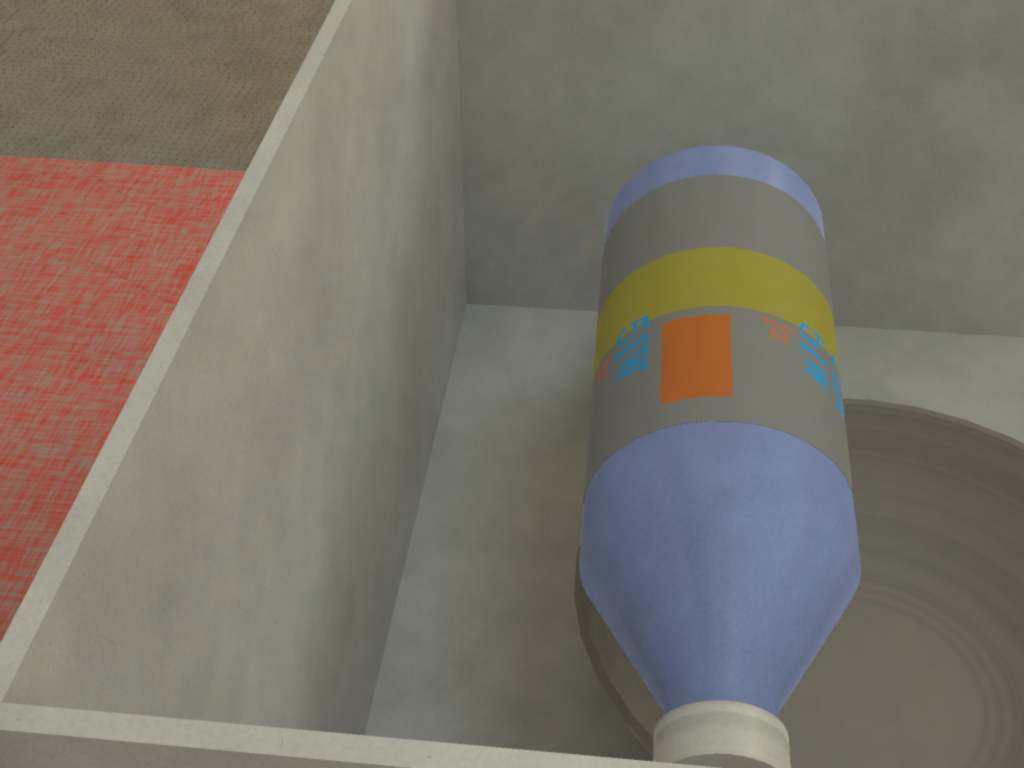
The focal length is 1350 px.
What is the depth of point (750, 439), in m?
0.322
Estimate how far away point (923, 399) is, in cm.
55.9
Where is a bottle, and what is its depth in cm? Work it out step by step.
Position in the image: (718, 450)
Edges: (587, 457), (848, 457)
Span in pixels = 848 - 587 = 261 px
Physical span ≈ 6.6 cm
Distance = focal length × physical span / span in pixels = 1350 × 6.6 / 261 = 34.1 cm
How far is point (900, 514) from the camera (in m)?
0.478
